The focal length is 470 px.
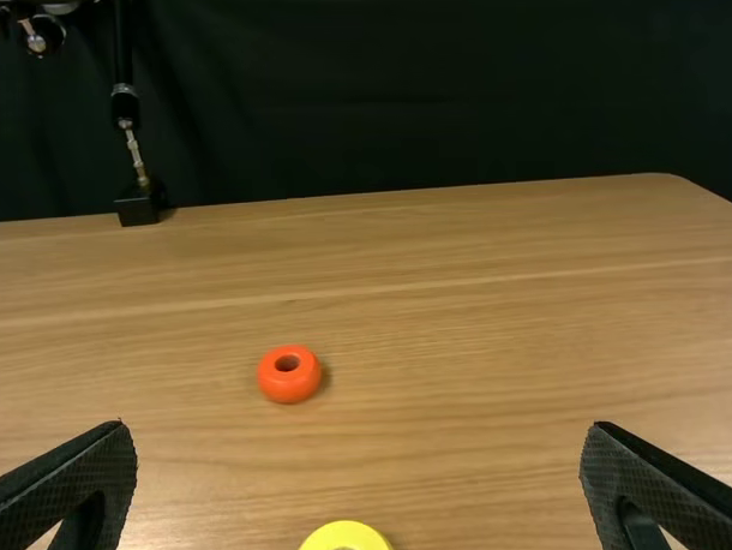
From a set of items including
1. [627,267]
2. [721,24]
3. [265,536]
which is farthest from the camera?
[721,24]

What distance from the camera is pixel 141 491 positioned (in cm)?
25.8

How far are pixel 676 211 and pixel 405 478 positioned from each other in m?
0.477

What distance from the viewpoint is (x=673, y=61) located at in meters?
0.648

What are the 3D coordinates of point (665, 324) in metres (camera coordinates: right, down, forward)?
(0.234, 0.039, 0.366)

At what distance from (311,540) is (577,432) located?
0.558 ft

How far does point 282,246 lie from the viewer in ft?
1.661

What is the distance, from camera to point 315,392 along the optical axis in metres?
0.319

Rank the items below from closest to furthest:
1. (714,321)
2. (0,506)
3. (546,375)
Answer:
(0,506) < (546,375) < (714,321)

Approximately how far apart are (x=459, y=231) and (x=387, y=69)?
0.280m

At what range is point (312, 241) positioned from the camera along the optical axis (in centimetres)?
51.2

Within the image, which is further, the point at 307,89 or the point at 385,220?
the point at 307,89

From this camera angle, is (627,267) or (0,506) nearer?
(0,506)

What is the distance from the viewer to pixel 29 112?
0.649 m

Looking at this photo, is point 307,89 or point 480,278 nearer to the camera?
point 480,278

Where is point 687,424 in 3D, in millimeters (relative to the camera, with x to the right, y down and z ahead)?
(195, 91, 284)

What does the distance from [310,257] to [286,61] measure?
32.4 cm

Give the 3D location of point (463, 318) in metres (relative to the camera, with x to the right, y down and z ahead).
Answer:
(0.080, 0.036, 0.383)

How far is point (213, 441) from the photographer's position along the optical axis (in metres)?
0.286

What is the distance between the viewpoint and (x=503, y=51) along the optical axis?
0.639 meters

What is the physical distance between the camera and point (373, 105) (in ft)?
2.203

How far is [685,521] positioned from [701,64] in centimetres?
79.1

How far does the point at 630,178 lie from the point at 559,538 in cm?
55.3
